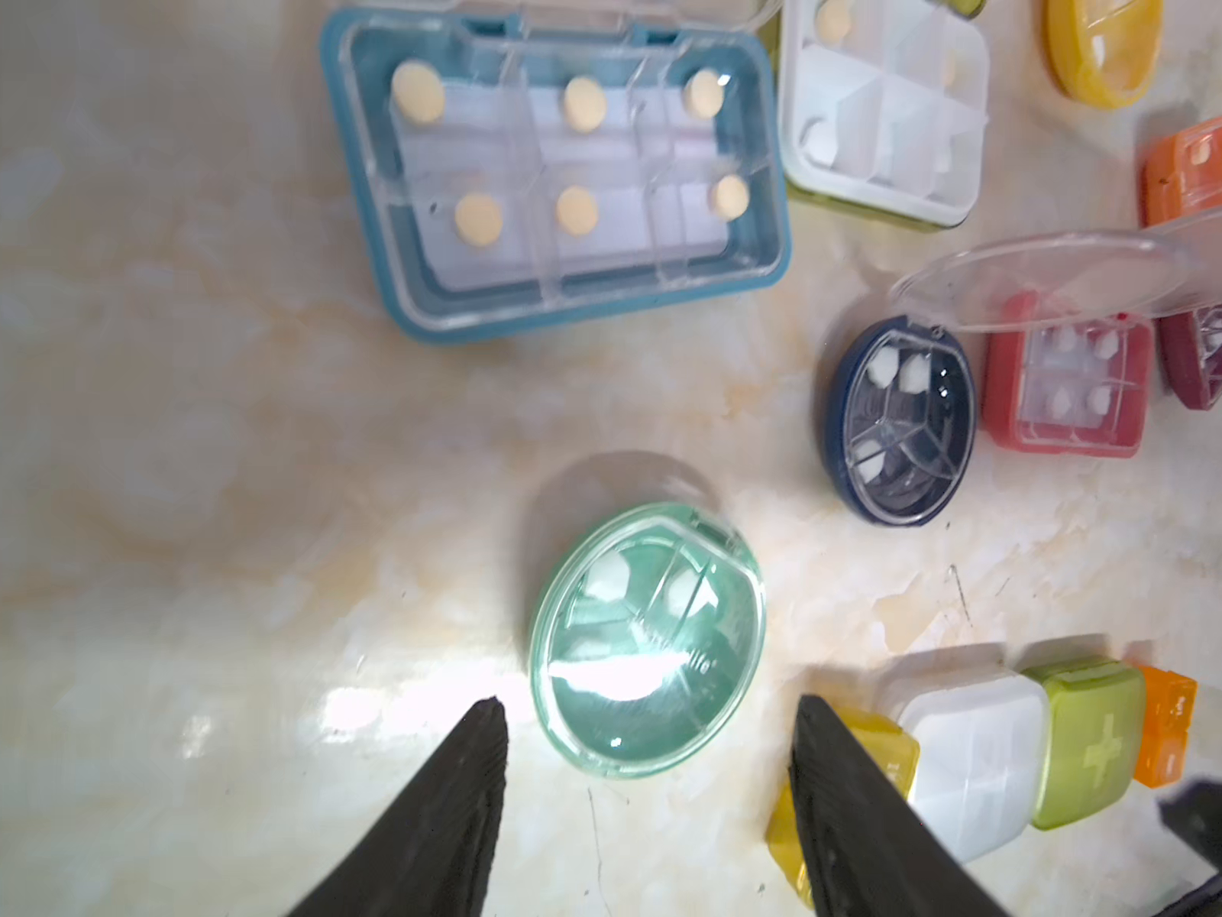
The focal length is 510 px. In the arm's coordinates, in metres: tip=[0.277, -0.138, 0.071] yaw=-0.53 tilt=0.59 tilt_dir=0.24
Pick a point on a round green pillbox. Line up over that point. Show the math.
Round green pillbox: pixel (647, 640)
Spot straight below the gripper: (566, 637)
Error right in the image: about 0.026 m
Error up in the image: about -0.007 m
Image right, in the arm's axes = (cos(yaw), sin(yaw)) = (cos(-0.53), sin(-0.53)) = (0.863, -0.506)
Image up, in the arm's axes = (-sin(yaw), cos(yaw)) = (0.506, 0.863)
Move = error right * image right + error up * image up = 0.026 * (0.863, -0.506) + (-0.007) * (0.506, 0.863) = (0.019, -0.019) m
Goal = tip + move = (0.277, -0.138) + (0.019, -0.019) = (0.296, -0.157) m
Length of the move = sqrt(0.019^2 + (-0.019)^2) = 0.027 m
Lined up already (within 0.02 m)? 0.027 >= 0.02, so no
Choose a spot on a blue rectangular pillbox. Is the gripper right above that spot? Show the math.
Blue rectangular pillbox: pixel (557, 166)
Spot straight below the gripper: (566, 637)
Error right in the image: about 0.001 m
Error up in the image: about 0.114 m
Image right, in the arm's axes = (cos(yaw), sin(yaw)) = (cos(-0.53), sin(-0.53)) = (0.863, -0.506)
Image up, in the arm's axes = (-sin(yaw), cos(yaw)) = (0.506, 0.863)
Move = error right * image right + error up * image up = 0.001 * (0.863, -0.506) + 0.114 * (0.506, 0.863) = (0.059, 0.098) m
Goal = tip + move = (0.277, -0.138) + (0.059, 0.098) = (0.336, -0.040) m
Length of the move = sqrt(0.059^2 + 0.098^2) = 0.114 m
Lined up (within 0.02 m)? 0.114 >= 0.02, so no
